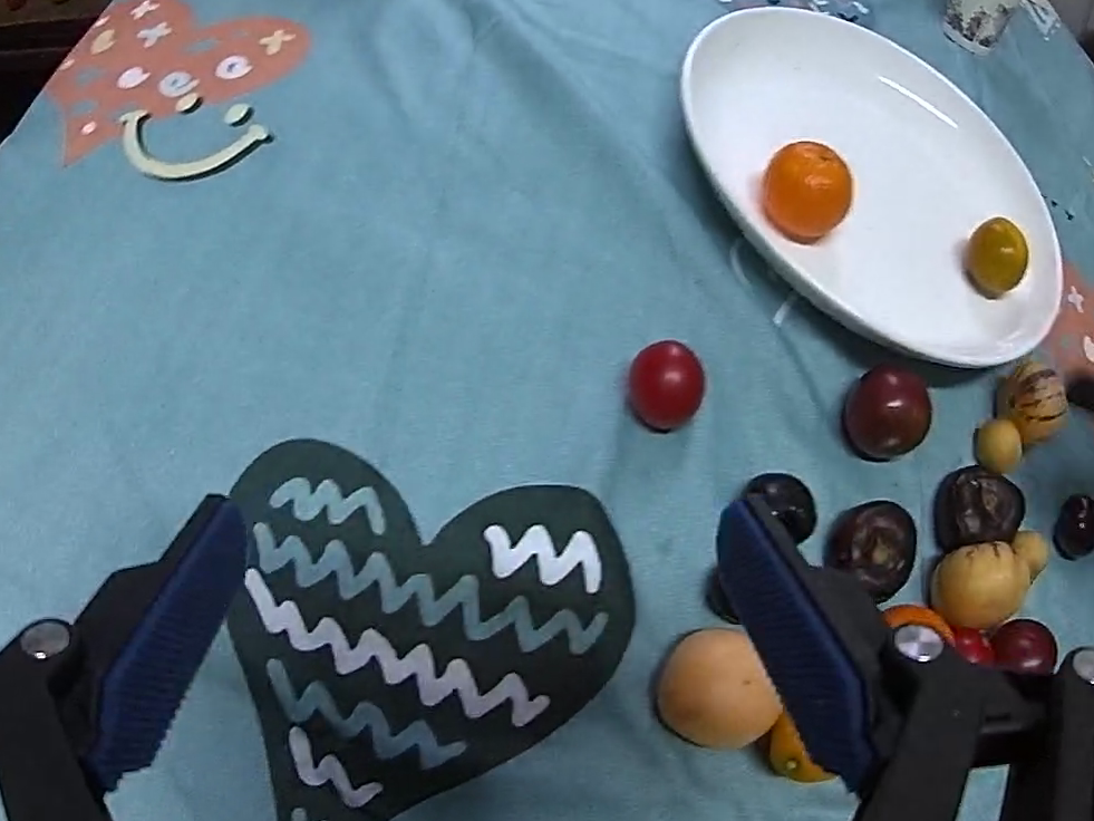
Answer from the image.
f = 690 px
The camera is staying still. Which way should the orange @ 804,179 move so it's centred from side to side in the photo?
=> left
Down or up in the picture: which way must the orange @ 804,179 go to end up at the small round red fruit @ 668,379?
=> down
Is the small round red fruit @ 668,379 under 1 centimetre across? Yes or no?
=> no
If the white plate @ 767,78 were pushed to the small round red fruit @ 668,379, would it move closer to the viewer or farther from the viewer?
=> closer
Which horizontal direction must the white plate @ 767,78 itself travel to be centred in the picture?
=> left
